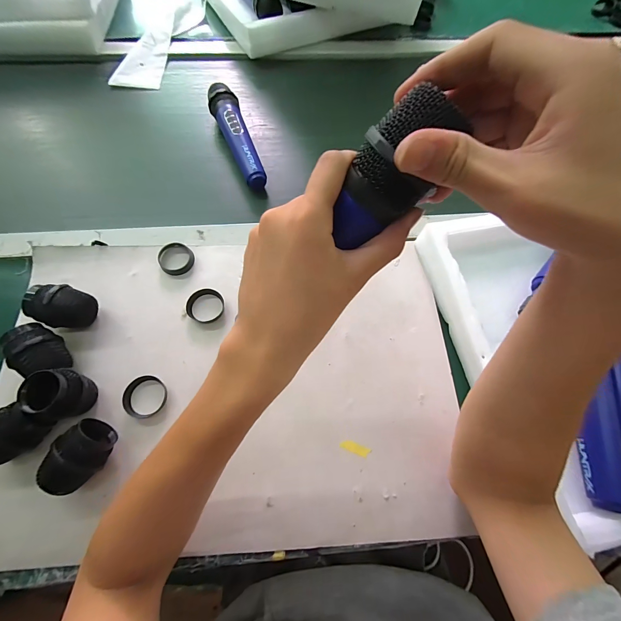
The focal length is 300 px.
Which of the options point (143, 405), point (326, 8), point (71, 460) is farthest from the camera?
point (326, 8)

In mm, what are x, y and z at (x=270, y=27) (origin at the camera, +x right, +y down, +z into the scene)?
(-71, -511, 542)

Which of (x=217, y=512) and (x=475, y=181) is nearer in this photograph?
(x=475, y=181)

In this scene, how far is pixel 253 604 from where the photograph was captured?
34.3 centimetres

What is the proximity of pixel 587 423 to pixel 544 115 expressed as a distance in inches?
12.17

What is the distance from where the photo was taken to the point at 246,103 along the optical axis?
53.9cm

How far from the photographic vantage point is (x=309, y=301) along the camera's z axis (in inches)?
6.60

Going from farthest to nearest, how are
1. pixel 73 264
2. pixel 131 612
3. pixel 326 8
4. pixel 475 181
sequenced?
pixel 326 8
pixel 73 264
pixel 131 612
pixel 475 181

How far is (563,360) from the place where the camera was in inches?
6.85

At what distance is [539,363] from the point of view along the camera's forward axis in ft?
0.605

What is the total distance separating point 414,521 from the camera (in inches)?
11.73

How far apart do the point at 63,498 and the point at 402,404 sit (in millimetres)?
356

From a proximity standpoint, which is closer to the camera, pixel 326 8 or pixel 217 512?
pixel 217 512

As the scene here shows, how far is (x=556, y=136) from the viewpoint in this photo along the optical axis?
12.3 centimetres

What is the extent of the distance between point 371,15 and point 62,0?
53.4 centimetres

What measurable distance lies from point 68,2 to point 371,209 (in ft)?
2.417

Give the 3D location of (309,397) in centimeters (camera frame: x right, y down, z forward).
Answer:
(-0.1, 9.9, 34.2)

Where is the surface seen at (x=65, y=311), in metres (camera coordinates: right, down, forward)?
(-0.273, 0.001, 0.336)

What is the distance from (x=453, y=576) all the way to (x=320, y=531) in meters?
0.277

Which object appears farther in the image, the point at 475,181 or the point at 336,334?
the point at 336,334

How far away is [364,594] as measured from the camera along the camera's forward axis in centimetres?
34.9

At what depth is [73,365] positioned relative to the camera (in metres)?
0.337

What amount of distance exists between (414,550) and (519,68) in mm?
498
